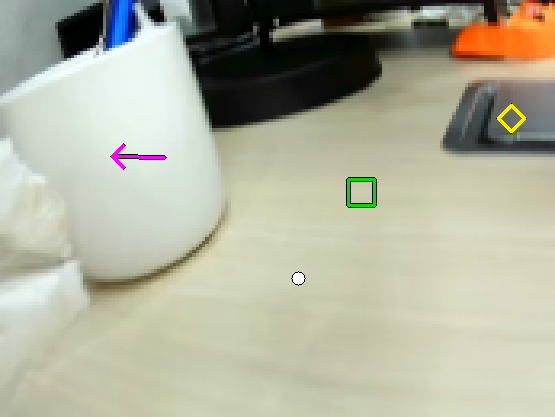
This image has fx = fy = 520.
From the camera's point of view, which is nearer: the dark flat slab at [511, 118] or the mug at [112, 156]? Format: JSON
{"answer": "mug"}
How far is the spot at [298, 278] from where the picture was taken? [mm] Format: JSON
{"answer_mm": 168}
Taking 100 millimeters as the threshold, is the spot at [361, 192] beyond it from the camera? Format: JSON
{"answer": true}
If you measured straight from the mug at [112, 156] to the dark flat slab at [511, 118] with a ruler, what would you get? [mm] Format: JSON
{"answer_mm": 185}
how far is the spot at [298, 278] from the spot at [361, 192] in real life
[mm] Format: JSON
{"answer_mm": 57}
